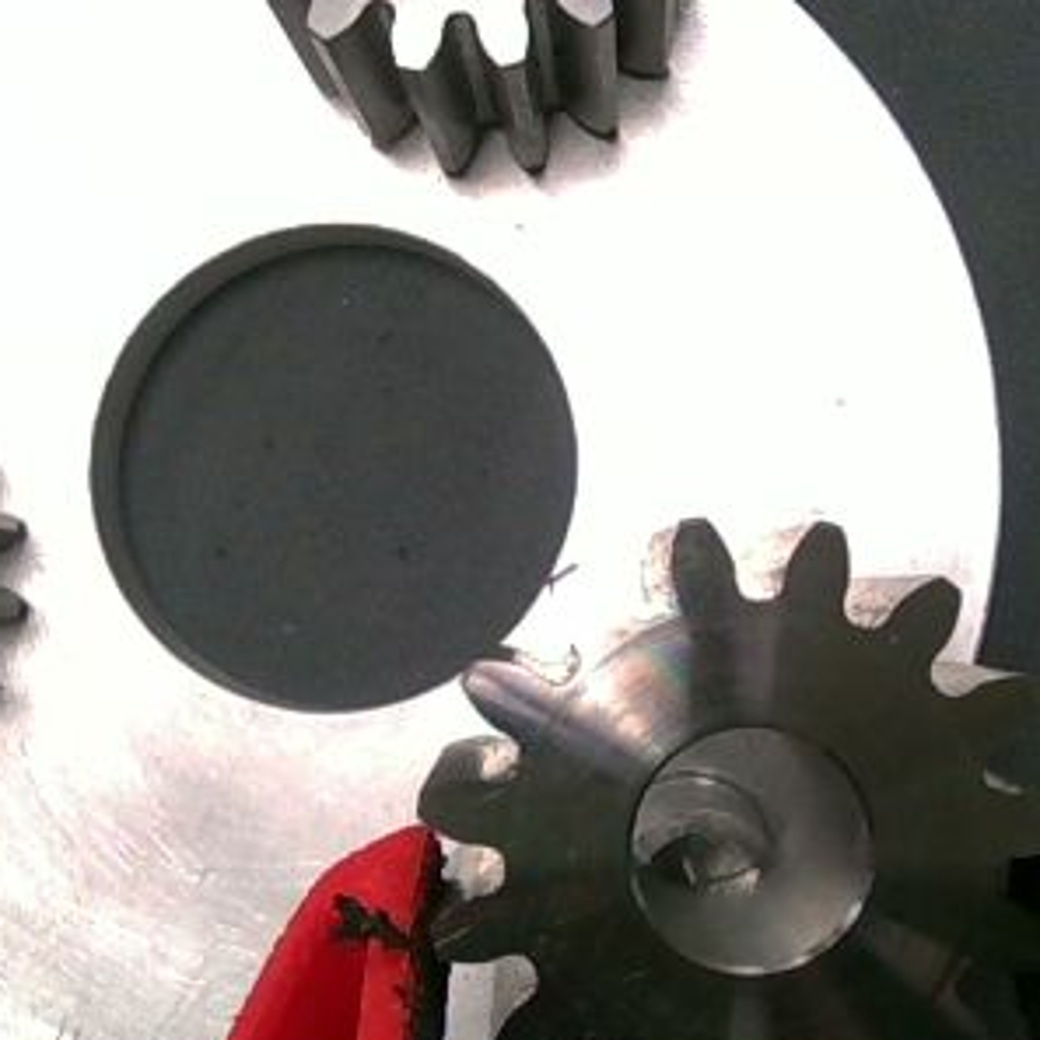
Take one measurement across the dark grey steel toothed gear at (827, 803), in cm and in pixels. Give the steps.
Actual size ≈ 4.0 cm
Edge pixels: (499, 1031), (1011, 676)
Size in pixels = √((1011 − 499)² + (1031 − 676)²) = 623 px
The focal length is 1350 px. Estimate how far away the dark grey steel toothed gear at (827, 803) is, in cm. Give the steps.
Depth = focal length × actual size / size in pixels = 1350 × 4.0 / 623 = 8.7 cm
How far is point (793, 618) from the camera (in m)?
0.09
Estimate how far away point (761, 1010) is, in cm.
8.4
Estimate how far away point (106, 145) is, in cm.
14.5
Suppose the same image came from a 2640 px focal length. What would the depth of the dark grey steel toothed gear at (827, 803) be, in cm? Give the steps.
Depth = focal length × actual size / size in pixels = 2640 × 4.0 / 623 = 17.0 cm
